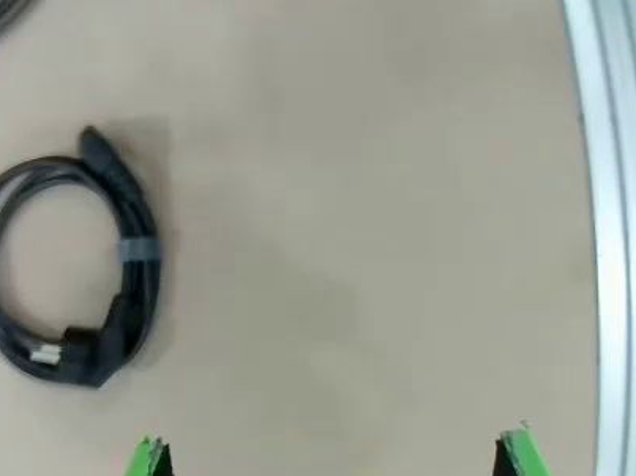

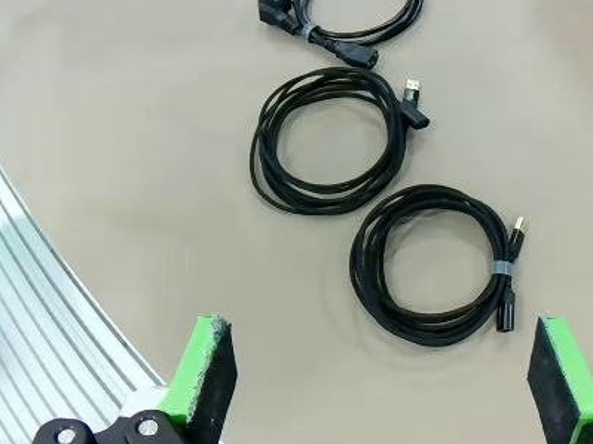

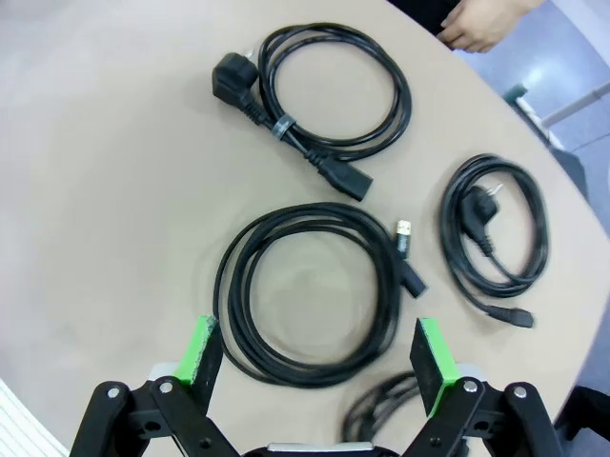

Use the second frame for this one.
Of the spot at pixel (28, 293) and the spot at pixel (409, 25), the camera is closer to the spot at pixel (409, 25).
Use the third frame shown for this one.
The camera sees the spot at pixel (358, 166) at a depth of 31 cm.
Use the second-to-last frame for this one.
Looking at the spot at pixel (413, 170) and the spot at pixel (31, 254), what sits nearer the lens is the spot at pixel (413, 170).
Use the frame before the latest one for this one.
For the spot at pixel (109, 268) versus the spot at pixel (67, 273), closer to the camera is the spot at pixel (109, 268).
